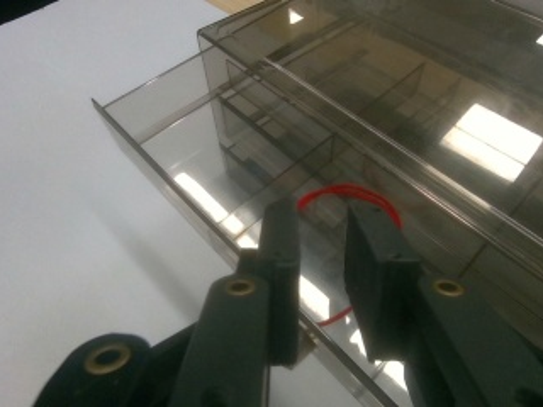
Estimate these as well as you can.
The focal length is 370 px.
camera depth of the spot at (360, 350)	192 mm
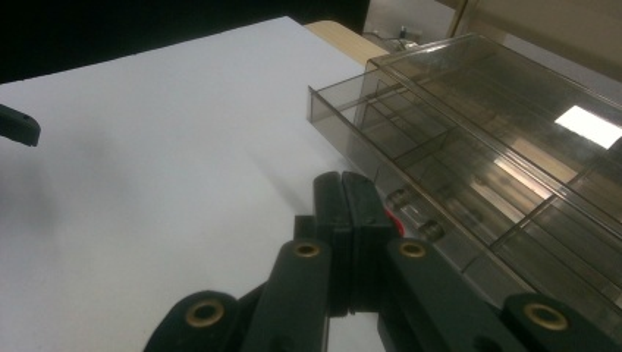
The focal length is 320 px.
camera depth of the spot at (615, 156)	223 mm
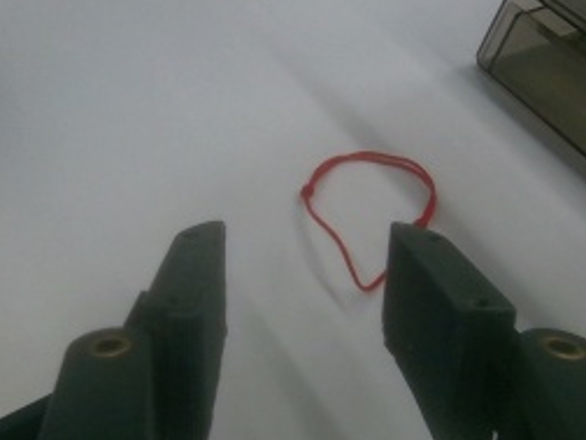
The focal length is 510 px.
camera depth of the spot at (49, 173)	173 mm
